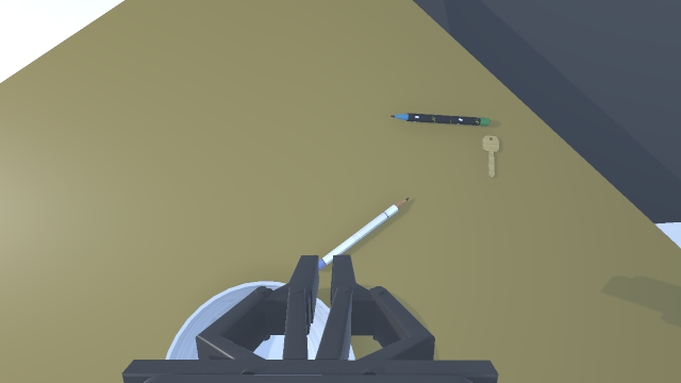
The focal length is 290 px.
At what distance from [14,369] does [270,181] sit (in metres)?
0.291

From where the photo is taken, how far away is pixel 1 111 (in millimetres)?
314

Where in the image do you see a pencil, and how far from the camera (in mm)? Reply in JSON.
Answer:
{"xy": [360, 234], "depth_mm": 309}

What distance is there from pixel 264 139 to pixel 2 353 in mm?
316

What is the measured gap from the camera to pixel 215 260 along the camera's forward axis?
0.989ft

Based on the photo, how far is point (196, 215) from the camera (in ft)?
1.011

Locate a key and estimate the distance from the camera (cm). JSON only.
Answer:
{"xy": [491, 149], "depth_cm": 34.1}

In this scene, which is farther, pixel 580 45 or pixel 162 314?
pixel 580 45

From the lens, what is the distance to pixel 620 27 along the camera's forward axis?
0.446 m

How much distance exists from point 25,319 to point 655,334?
25.47 inches

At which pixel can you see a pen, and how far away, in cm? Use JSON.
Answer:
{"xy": [443, 119], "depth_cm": 33.8}

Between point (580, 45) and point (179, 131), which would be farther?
point (580, 45)

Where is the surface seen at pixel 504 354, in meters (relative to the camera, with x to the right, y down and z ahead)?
(0.171, 0.170, 0.304)

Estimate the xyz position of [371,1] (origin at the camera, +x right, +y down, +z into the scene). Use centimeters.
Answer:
(4.0, -24.0, 37.1)

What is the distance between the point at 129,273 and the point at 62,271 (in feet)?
0.209

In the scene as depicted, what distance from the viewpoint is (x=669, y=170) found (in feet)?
1.764

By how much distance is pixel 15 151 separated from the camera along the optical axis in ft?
1.009

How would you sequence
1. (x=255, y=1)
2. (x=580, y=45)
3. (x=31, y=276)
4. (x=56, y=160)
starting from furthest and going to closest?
(x=580, y=45) → (x=255, y=1) → (x=56, y=160) → (x=31, y=276)

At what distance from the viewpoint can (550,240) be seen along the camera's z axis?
330mm

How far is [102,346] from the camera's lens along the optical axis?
280 mm
